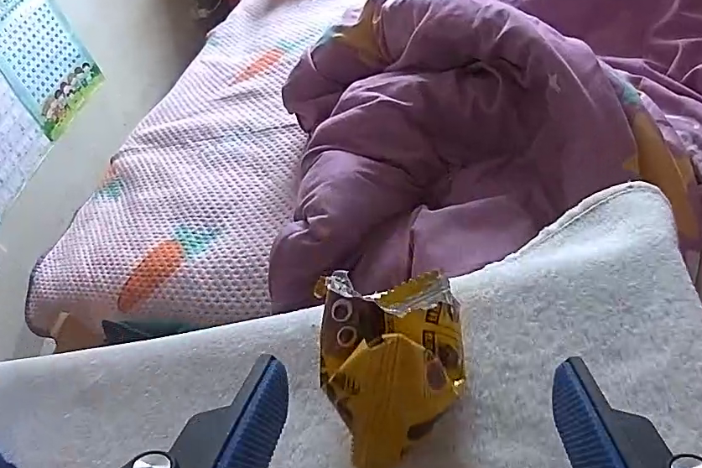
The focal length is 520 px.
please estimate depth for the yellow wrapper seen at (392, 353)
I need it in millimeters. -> About 134 mm.
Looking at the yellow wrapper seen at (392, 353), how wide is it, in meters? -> About 0.041 m.
